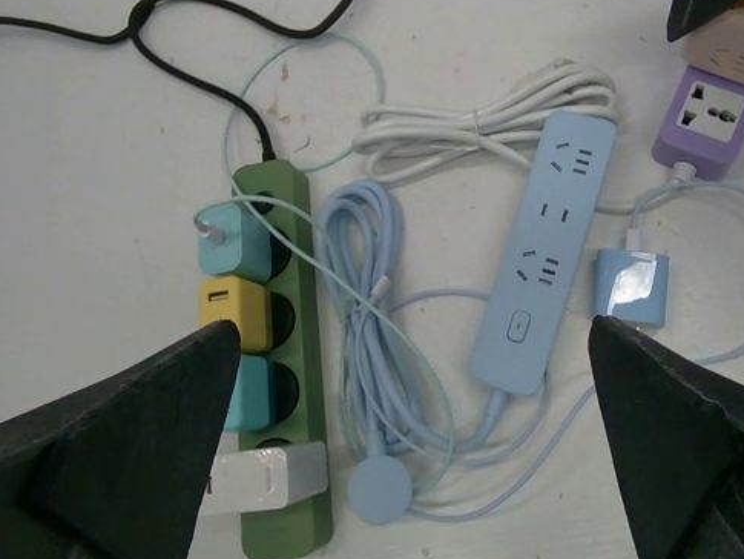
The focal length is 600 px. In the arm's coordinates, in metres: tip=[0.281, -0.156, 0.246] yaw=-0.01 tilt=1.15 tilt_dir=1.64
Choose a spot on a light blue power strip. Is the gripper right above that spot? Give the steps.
Light blue power strip: pixel (546, 254)
Going straight down, the gripper lands at: (499, 377)
Error right in the image ~ 0.031 m
Error up in the image ~ 0.070 m
Image right, in the arm's axes = (cos(yaw), sin(yaw)) = (cos(-0.01), sin(-0.01)) = (1.000, -0.010)
Image up, in the arm's axes = (-sin(yaw), cos(yaw)) = (0.010, 1.000)
Move = error right * image right + error up * image up = 0.031 * (1.000, -0.010) + 0.070 * (0.010, 1.000) = (0.032, 0.070) m
Target = tip + move = (0.281, -0.156) + (0.032, 0.070) = (0.313, -0.086) m
Length of the move = sqrt(0.032**2 + 0.070**2) = 0.077 m
Lined up (within 0.02 m)? 0.077 >= 0.02, so no
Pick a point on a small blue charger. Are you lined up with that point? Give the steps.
Small blue charger: pixel (634, 289)
Going straight down, the gripper lands at: (499, 377)
Error right in the image ~ 0.081 m
Error up in the image ~ 0.049 m
Image right, in the arm's axes = (cos(yaw), sin(yaw)) = (cos(-0.01), sin(-0.01)) = (1.000, -0.010)
Image up, in the arm's axes = (-sin(yaw), cos(yaw)) = (0.010, 1.000)
Move = error right * image right + error up * image up = 0.081 * (1.000, -0.010) + 0.049 * (0.010, 1.000) = (0.081, 0.048) m
Target = tip + move = (0.281, -0.156) + (0.081, 0.048) = (0.362, -0.108) m
Length of the move = sqrt(0.081**2 + 0.048**2) = 0.094 m
Lined up (within 0.02 m)? 0.094 >= 0.02, so no
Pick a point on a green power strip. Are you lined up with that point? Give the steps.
Green power strip: pixel (306, 334)
Going straight down, the gripper lands at: (499, 377)
Error right in the image ~ -0.122 m
Error up in the image ~ 0.029 m
Image right, in the arm's axes = (cos(yaw), sin(yaw)) = (cos(-0.01), sin(-0.01)) = (1.000, -0.010)
Image up, in the arm's axes = (-sin(yaw), cos(yaw)) = (0.010, 1.000)
Move = error right * image right + error up * image up = -0.122 * (1.000, -0.010) + 0.029 * (0.010, 1.000) = (-0.122, 0.030) m
Target = tip + move = (0.281, -0.156) + (-0.122, 0.030) = (0.159, -0.126) m
Length of the move = sqrt((-0.122)**2 + 0.030**2) = 0.126 m
Lined up (within 0.02 m)? 0.126 >= 0.02, so no
